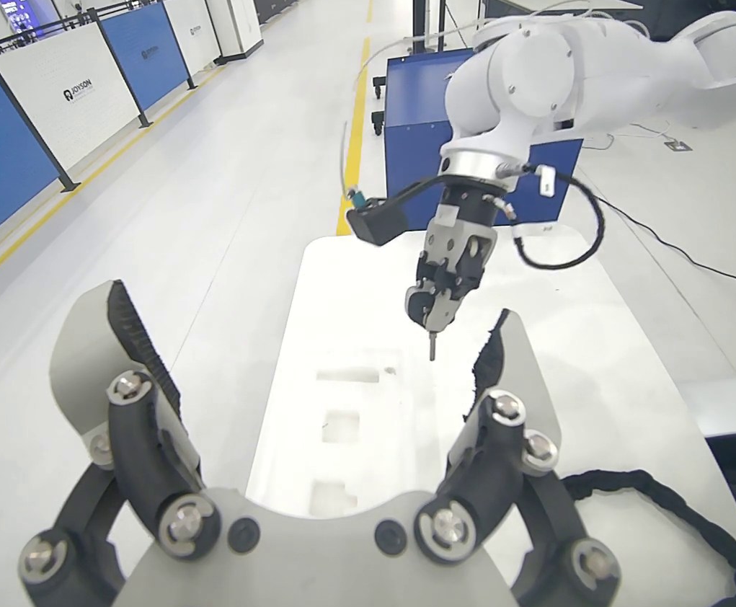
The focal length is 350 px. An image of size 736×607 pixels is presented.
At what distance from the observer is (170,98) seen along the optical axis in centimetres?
422.7

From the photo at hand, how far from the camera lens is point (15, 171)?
217.7cm

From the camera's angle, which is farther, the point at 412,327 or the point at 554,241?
the point at 554,241

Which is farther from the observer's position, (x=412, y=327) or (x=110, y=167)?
(x=110, y=167)

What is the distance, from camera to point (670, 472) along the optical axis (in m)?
0.45

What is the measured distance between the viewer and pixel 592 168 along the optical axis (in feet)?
6.94

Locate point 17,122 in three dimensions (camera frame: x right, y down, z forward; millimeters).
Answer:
(-2685, -1401, 2147)

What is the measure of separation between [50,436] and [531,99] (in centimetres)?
170.5

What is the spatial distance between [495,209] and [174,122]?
441.3 centimetres

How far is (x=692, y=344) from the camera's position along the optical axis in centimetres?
129.2

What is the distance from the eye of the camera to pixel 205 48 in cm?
471.0

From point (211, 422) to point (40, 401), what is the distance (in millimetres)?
806

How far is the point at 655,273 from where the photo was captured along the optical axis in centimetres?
152.8

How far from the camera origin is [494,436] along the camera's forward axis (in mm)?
83

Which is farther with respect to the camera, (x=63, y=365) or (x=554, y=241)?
(x=554, y=241)

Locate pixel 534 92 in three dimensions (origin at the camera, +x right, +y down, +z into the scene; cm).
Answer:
(14.0, -17.7, 29.8)

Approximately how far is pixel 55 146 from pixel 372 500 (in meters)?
3.76

